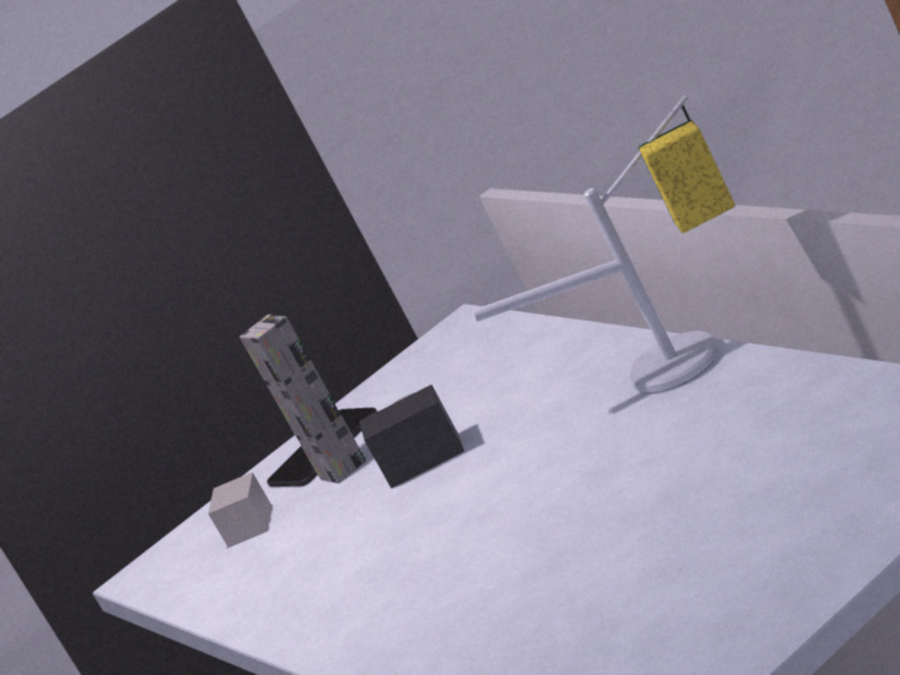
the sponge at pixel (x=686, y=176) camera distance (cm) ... 270
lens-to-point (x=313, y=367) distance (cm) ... 293
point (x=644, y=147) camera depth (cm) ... 271
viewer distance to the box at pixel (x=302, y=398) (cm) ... 292
